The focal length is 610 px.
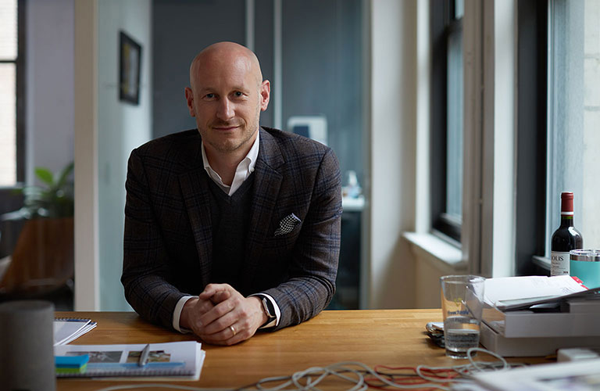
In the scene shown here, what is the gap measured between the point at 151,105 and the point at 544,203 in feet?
8.09

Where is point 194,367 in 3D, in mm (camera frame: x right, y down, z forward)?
(-191, 311, 1104)

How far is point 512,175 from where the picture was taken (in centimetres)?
220

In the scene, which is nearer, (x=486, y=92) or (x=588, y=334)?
(x=588, y=334)

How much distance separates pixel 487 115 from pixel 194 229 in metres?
1.20

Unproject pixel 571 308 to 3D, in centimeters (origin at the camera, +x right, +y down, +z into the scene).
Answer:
(54, 22, 120)

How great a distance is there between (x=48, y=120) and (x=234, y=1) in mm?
1319

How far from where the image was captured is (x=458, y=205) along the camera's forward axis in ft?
10.3

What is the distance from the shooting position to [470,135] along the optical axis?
7.92 feet

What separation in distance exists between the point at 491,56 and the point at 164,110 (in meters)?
2.20

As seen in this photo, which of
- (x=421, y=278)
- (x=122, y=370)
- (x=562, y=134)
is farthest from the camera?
(x=421, y=278)

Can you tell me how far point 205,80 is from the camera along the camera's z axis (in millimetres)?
1664

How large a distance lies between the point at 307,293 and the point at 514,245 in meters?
1.05

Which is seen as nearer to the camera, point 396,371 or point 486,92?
point 396,371

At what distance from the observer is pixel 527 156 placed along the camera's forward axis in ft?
7.13

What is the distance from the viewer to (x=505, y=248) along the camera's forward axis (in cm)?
223

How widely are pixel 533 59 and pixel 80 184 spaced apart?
234 centimetres

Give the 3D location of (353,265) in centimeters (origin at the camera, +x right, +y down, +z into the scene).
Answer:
(34, 45, 391)

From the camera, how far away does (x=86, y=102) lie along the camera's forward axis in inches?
129

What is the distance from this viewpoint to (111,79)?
11.2 feet

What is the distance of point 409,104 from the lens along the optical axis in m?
3.44

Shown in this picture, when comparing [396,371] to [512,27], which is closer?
[396,371]

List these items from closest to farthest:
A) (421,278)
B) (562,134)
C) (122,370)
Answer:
(122,370) → (562,134) → (421,278)
